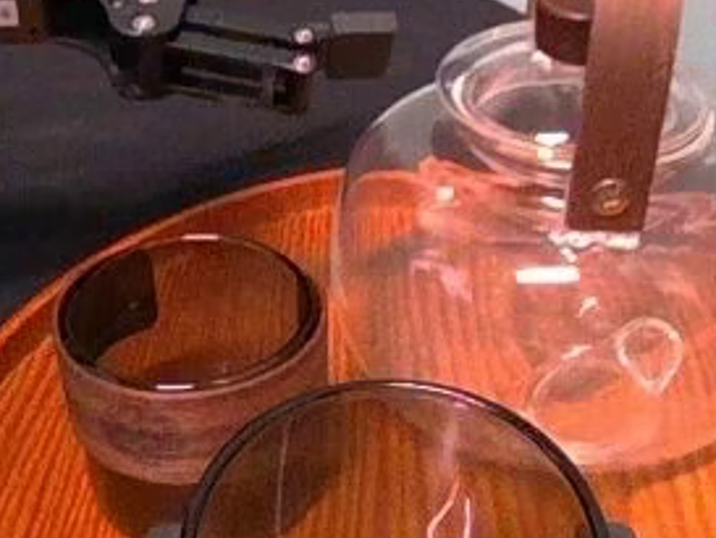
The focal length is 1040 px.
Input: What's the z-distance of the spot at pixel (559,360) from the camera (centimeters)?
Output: The spot at pixel (559,360) sits about 25.4 centimeters away.
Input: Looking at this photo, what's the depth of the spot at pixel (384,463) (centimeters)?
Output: 19.7 centimeters from the camera.
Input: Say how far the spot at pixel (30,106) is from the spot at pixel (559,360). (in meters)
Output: 0.342 meters
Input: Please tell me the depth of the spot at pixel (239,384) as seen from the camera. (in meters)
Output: Close to 0.241 meters.
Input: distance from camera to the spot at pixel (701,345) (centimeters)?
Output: The depth is 26.3 centimeters.
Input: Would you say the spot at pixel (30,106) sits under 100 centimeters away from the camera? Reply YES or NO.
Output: YES
